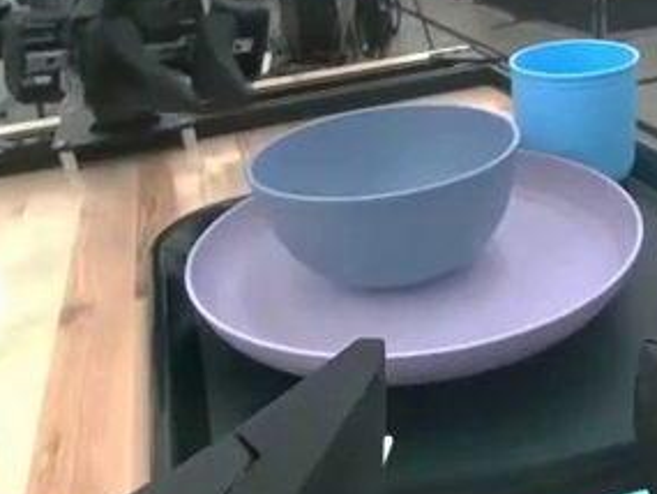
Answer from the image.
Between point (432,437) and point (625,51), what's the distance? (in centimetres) Between point (432,437) and point (625,51), the distance is 31.4 cm.
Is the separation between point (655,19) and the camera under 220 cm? No.
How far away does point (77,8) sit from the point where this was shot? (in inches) Looking through the camera, point (77,8) is about 20.5 in away.
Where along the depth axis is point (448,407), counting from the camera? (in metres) Looking through the camera, point (448,407) is about 0.333 m away.
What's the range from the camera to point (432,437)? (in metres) The depth of point (432,437) is 0.318 m.
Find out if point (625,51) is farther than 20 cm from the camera Yes.
